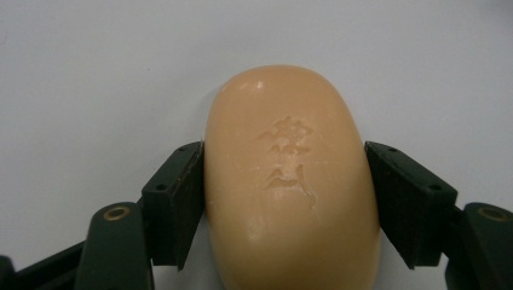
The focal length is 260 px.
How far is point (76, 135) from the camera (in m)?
0.114
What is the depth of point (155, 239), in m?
0.067
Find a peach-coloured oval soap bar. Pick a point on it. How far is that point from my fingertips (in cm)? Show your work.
Where the fingertips would meet: pixel (279, 162), depth: about 11.4 cm
Peach-coloured oval soap bar: pixel (293, 212), depth: about 7.1 cm
Forward = object depth - fingertip depth = 7.1 - 11.4 = -4.3 cm
Right of the fingertips: about 0.0 cm
Down from the fingertips: about 1.1 cm
Straight-line distance = sqrt(forward^2 + right^2 + down^2) = sqrt((-4.3)^2 + 0.0^2 + 1.1^2) = 4.4 cm
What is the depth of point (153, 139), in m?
0.113
